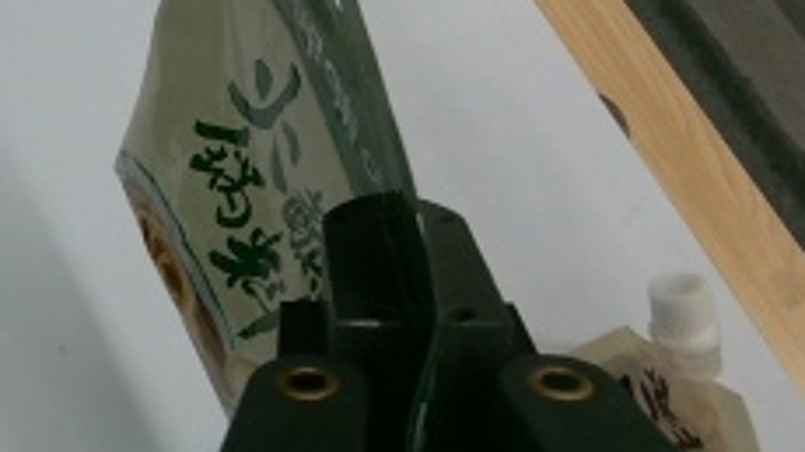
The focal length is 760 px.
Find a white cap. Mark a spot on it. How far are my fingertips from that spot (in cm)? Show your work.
Where the fingertips would meet: pixel (380, 268), depth ≈ 11.2 cm
White cap: pixel (691, 359), depth ≈ 21.7 cm
Forward = object depth - fingertip depth = 21.7 - 11.2 = 10.5 cm
Right of the fingertips ≈ 9.8 cm
Down from the fingertips ≈ 3.4 cm
Total distance = √(forward² + right² + down²) = √(10.5² + 9.8² + 3.4²) = 14.8 cm
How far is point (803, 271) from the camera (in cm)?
47.3
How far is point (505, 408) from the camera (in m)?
0.07
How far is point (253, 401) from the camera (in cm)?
7.0
